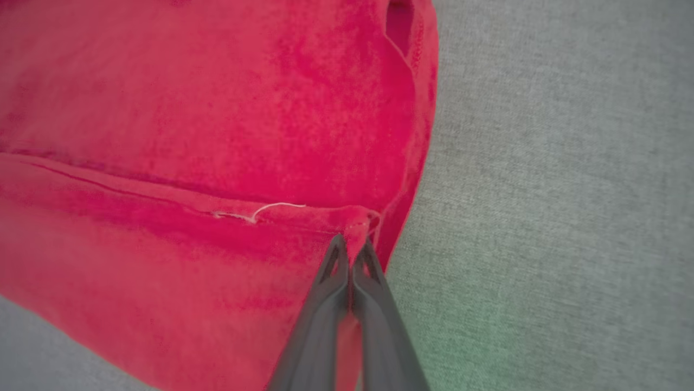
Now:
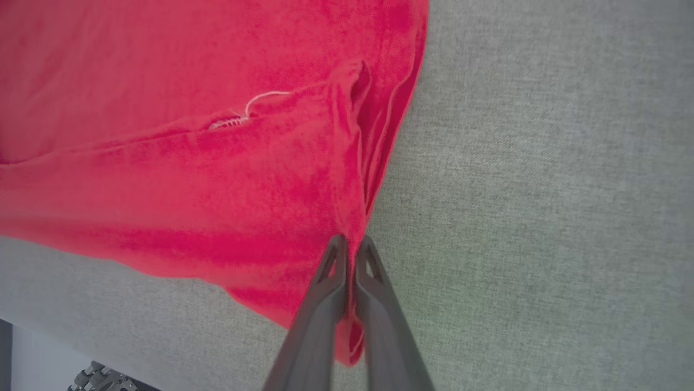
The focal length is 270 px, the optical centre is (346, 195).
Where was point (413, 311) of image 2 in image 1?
out of view
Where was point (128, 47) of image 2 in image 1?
[116, 159]
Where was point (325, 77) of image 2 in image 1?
hidden
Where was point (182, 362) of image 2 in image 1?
out of view
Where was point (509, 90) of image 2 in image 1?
[547, 310]
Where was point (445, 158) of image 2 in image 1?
[468, 375]
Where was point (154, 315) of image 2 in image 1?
out of view
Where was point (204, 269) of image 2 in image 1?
out of view
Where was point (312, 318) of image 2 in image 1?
on the gripper
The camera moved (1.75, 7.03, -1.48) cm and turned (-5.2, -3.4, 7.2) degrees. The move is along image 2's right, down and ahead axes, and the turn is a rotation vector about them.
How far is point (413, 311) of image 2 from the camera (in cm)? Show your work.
In image 1: out of view, so can't triangulate
Estimated depth ≈ 12.5 cm
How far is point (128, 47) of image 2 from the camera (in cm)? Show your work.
In image 1: (116, 159)
Lens distortion: too large to triangulate
Estimated depth ≈ 15.2 cm
